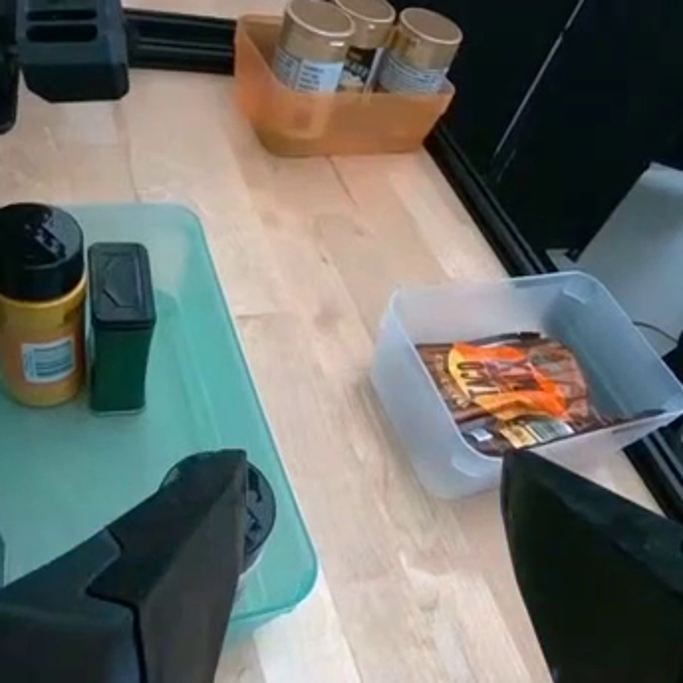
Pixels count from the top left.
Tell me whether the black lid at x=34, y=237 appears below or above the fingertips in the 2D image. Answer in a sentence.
In the 2D image, the black lid at x=34, y=237 is above the fingertips.

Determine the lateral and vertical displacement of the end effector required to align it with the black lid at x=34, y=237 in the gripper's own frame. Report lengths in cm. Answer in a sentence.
The move is 13.8 centimetres to the left and 0.6 centimetres up.

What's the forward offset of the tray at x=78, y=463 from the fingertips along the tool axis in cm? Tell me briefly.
21.1 centimetres forward.

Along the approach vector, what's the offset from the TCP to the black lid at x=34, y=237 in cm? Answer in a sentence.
The black lid at x=34, y=237 is 19.6 centimetres ahead.

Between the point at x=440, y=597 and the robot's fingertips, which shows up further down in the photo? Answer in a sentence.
The point at x=440, y=597 is further down in the photo.

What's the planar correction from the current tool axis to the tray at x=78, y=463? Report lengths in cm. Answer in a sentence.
The in-plane displacement from the gripper axis to the tray at x=78, y=463 amounts to 13.9 centimetres to the left and 11.9 centimetres down.

